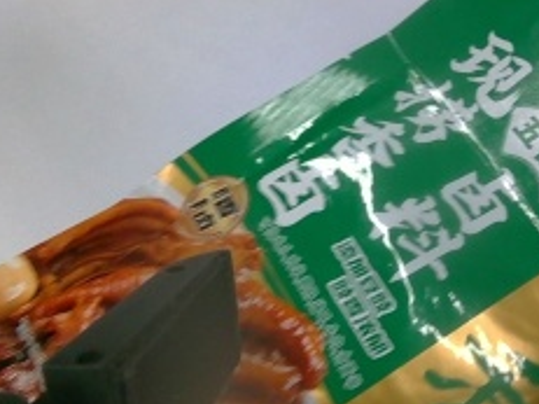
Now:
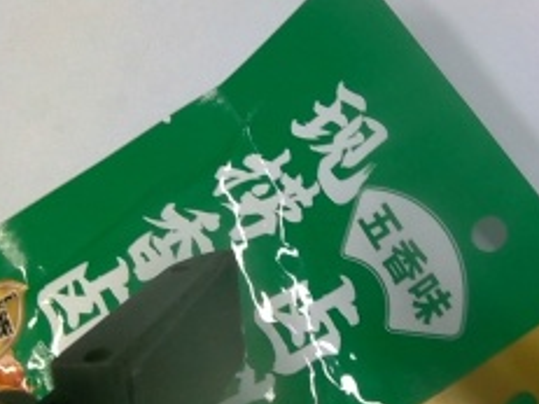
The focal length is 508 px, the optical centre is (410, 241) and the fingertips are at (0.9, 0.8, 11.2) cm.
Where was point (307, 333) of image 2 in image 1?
[481, 206]
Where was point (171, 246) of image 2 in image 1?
[368, 146]
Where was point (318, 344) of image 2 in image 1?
[491, 214]
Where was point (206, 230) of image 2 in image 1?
[394, 135]
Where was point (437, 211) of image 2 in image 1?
out of view
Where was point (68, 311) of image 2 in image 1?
[287, 194]
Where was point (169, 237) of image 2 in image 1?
[365, 139]
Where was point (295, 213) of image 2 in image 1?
[460, 125]
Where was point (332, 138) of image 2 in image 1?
[486, 72]
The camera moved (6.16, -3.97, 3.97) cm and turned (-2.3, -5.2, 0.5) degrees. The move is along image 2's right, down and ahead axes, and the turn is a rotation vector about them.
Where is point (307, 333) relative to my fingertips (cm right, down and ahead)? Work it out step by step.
Match in image 1: (481, 206)
Lens distortion: small
With the camera's turn undone = (481, 206) rotated by (2.3, 5.2, -0.5) degrees = (529, 184)
Disparity in x = 529 − 307 = 222 px
Pixels from centre = 529 − 410 = 119 px
Depth = (focal length × move right − pixels from centre × move ahead) / disparity = (508 × 6.16 − 119 × 3.97) / 222 = (3129.28 − 472.43) / 222 = 2656.85 / 222 = 12.0 cm
Right of the camera = (x − centre x) × depth / focal length = (307 − 410) × 12.0 / 508 = -2.4 cm
Down from the camera = (y − centre y) × depth / focal length = (333 − 241) × 12.0 / 508 = 2.2 cm
From the fingertips = (right, down, depth) − fingertips = (-2.4, 2.2, 12.0) − (0.9, 0.8, 11.2) = (-3.3, 1.4, 0.8) cm
Between the fingers? maybe
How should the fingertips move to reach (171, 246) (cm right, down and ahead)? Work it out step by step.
Match in image 1: (368, 146)
Lens distortion: small
With the camera's turn undone = (368, 146) rotated by (2.3, 5.2, -0.5) degrees = (413, 125)
Disparity in x = 413 − 171 = 242 px
Pixels from centre = 413 − 410 = 3 px
Depth = (focal length × move right − pixels from centre × move ahead) / disparity = (508 × 6.16 − 3 × 3.97) / 242 = (3129.28 − 11.91) / 242 = 3117.37 / 242 = 12.9 cm
Right of the camera = (x − centre x) × depth / focal length = (171 − 410) × 12.9 / 508 = -6.1 cm
Down from the camera = (y − centre y) × depth / focal length = (246 − 241) × 12.9 / 508 = 0.1 cm
From the fingertips = (right, down, depth) − fingertips = (-6.1, 0.1, 12.9) − (0.9, 0.8, 11.2) = (-7.0, -0.7, 1.7) cm
Between the fingers? no
